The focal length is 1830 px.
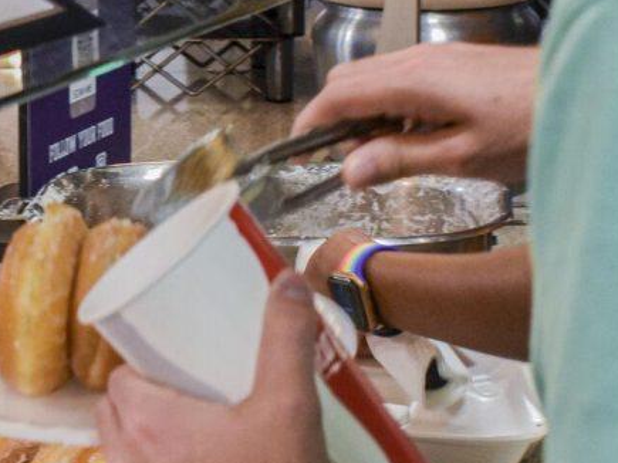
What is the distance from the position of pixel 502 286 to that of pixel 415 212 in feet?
1.53

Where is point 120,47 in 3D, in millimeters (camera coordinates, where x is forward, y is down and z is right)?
(915, -92, -94)

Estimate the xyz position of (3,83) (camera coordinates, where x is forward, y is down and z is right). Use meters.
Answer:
(0.77, -0.06, -0.13)

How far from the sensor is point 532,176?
0.65 meters

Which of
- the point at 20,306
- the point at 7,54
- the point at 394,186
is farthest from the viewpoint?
the point at 394,186

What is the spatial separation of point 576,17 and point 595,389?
0.12 metres

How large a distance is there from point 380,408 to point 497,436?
1.85 feet

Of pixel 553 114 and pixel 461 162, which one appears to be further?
pixel 461 162

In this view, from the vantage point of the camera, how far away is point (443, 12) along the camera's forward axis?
2.34 meters

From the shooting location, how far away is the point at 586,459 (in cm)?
60

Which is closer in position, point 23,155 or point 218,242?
point 218,242

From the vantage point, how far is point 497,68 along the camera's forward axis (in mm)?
1208

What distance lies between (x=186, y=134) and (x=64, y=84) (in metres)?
1.76

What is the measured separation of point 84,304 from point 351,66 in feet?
1.57

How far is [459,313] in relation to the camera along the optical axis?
1283 millimetres

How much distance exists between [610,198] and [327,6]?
190 centimetres

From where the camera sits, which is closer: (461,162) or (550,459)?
(550,459)

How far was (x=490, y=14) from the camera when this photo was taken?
235cm

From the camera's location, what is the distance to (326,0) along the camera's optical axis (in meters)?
2.47

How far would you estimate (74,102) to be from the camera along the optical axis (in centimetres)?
206

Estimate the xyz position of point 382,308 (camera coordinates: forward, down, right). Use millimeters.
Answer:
(1348, 56, 53)

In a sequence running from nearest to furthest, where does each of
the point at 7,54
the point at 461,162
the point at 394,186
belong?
the point at 7,54, the point at 461,162, the point at 394,186

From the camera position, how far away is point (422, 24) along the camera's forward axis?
2.32 meters
